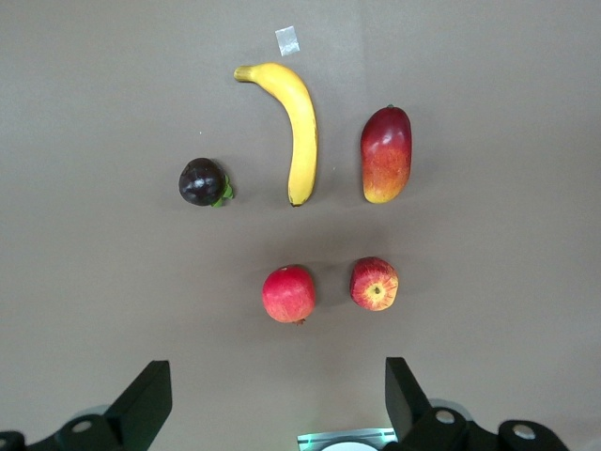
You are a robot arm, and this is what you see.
what's the forward distance to the banana from the fingertips along the gripper's pointing direction
Tell me briefly. -> Around 11.3 inches to go.
Looking at the gripper, is the banana off to its left or its right? Tell me briefly. -> Left, no doubt.
by how far is the banana above or below the gripper axis in the wrist cam image
Tell me briefly. -> Just 8.6 inches up.
